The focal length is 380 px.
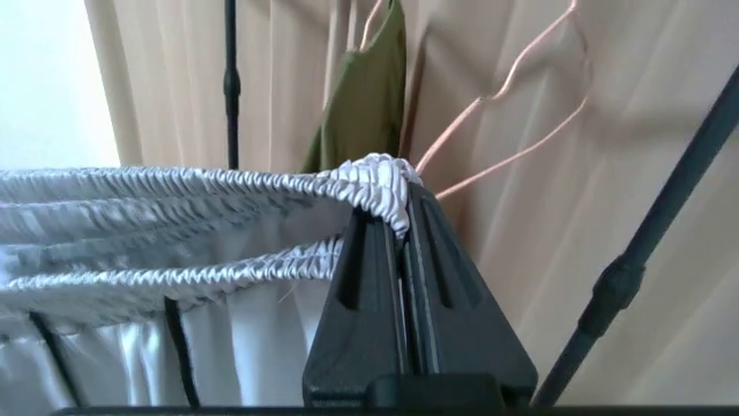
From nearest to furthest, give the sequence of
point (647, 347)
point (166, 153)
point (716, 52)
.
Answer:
point (716, 52) → point (647, 347) → point (166, 153)

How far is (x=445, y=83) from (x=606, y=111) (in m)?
0.230

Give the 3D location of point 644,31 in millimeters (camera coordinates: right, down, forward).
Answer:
(326, -213, 446)

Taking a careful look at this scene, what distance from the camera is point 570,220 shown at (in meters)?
0.581

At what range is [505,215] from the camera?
64.1 cm

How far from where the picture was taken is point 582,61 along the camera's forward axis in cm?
49.4

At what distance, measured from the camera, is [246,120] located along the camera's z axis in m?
0.909

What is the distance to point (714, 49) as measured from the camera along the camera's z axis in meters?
0.423

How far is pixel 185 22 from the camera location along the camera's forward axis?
0.884 m

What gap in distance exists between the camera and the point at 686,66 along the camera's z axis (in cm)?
43.9

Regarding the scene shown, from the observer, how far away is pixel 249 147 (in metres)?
0.936

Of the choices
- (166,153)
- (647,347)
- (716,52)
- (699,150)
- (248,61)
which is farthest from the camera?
(166,153)

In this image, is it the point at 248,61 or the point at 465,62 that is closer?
the point at 465,62

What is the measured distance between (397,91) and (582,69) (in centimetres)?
26.6

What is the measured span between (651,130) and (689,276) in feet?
0.707

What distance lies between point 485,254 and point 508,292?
0.270 feet

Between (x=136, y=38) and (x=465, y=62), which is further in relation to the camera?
(x=136, y=38)

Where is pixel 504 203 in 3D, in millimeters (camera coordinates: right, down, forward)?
(224, -12, 633)

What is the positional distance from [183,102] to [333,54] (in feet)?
1.688

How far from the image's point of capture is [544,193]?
0.588 metres

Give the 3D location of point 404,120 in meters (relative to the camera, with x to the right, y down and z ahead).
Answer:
(0.062, -0.160, 0.671)

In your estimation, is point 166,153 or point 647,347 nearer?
point 647,347

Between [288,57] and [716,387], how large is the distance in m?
0.882
